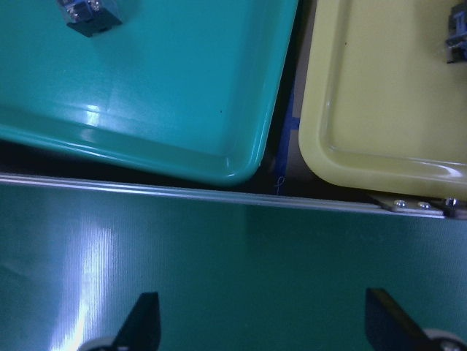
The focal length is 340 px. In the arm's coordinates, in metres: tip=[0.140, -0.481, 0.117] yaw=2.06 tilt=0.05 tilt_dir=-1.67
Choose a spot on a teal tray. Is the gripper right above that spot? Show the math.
Teal tray: pixel (169, 93)
Going straight down, the gripper lands at: (257, 262)
Gap right in the picture ≈ -0.065 m
Gap up in the picture ≈ 0.114 m
Picture right, in the arm's axes = (cos(yaw), sin(yaw)) = (cos(2.06), sin(2.06)) = (-0.470, 0.883)
Picture up, in the arm's axes = (-sin(yaw), cos(yaw)) = (-0.883, -0.470)
Move = gap right · picture right + gap up · picture up = -0.065 · (-0.470, 0.883) + 0.114 · (-0.883, -0.470) = (-0.070, -0.111) m
Target = tip + move = (0.140, -0.481) + (-0.070, -0.111) = (0.070, -0.592) m
Distance to move = √((-0.070)² + (-0.111)²) = 0.131 m
Lined up (within 0.02 m)? 0.131 ≥ 0.02, so no
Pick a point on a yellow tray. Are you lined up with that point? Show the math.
Yellow tray: pixel (383, 124)
Going straight down, the gripper lands at: (257, 262)
Gap right in the picture ≈ 0.099 m
Gap up in the picture ≈ 0.086 m
Picture right, in the arm's axes = (cos(yaw), sin(yaw)) = (cos(2.06), sin(2.06)) = (-0.470, 0.883)
Picture up, in the arm's axes = (-sin(yaw), cos(yaw)) = (-0.883, -0.470)
Move = gap right · picture right + gap up · picture up = 0.099 · (-0.470, 0.883) + 0.086 · (-0.883, -0.470) = (-0.122, 0.047) m
Target = tip + move = (0.140, -0.481) + (-0.122, 0.047) = (0.018, -0.434) m
Distance to move = √((-0.122)² + 0.047²) = 0.131 m
Lined up (within 0.02 m)? 0.131 ≥ 0.02, so no
